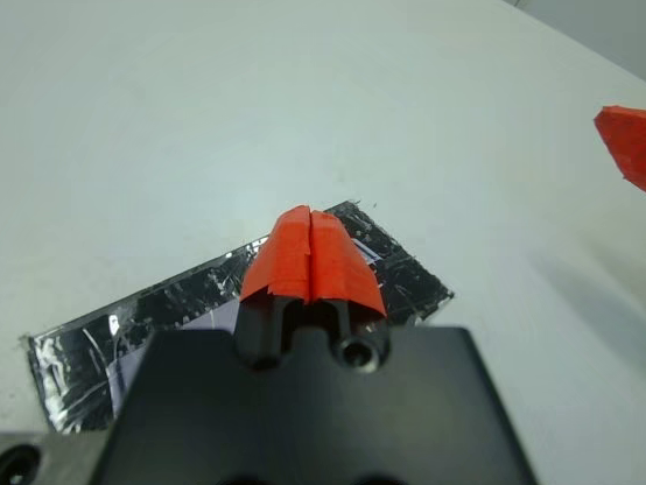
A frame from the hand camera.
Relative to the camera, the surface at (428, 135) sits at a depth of 27.4 centimeters.
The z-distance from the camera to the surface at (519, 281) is 19.4 centimeters.
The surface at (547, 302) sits 18.9 centimeters from the camera.
